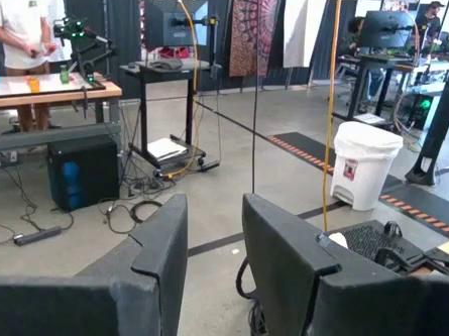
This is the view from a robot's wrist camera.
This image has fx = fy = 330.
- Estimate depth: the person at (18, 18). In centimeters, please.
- 245.6 cm
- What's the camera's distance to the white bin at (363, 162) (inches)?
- 94.3 in
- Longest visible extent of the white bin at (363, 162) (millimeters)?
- 625 mm
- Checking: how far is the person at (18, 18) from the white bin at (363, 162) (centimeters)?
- 279.9 cm
